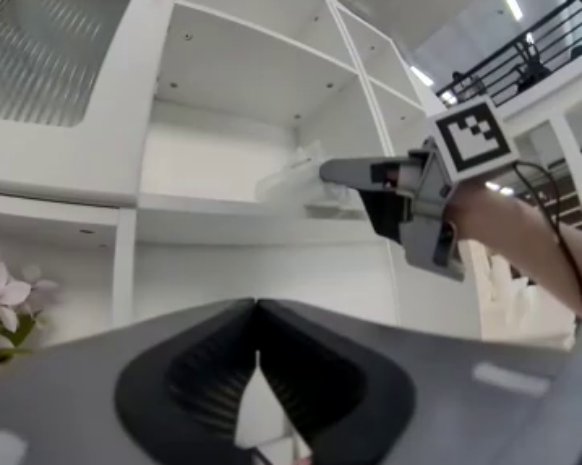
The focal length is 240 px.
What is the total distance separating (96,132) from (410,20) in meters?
6.359

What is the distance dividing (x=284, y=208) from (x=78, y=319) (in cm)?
35.5

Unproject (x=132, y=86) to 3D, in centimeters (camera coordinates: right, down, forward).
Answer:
(-15.4, -13.8, 17.7)

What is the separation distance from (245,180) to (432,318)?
2.041 ft

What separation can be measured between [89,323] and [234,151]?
0.440 metres

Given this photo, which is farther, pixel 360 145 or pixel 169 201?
pixel 360 145

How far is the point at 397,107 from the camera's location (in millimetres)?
592

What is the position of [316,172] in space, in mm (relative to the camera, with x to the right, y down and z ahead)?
(32, -70, 285)

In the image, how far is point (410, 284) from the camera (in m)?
0.705

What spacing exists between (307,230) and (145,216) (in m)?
0.240

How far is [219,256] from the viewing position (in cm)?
45.3

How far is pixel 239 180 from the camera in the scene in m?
0.518

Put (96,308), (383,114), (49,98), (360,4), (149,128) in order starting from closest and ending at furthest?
1. (49,98)
2. (96,308)
3. (149,128)
4. (383,114)
5. (360,4)

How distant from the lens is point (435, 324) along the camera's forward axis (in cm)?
64.8

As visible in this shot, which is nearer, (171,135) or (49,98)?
(49,98)

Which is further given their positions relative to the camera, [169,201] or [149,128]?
[149,128]

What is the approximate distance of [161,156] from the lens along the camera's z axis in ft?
1.390

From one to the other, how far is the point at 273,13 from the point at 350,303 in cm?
82.4

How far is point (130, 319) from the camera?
0.173 meters

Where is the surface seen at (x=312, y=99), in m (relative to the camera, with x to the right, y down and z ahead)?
(0.058, -0.309, 0.521)

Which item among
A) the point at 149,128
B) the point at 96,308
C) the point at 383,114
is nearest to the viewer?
the point at 96,308

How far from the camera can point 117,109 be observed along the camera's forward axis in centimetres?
16.8

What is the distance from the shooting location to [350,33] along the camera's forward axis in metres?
0.613
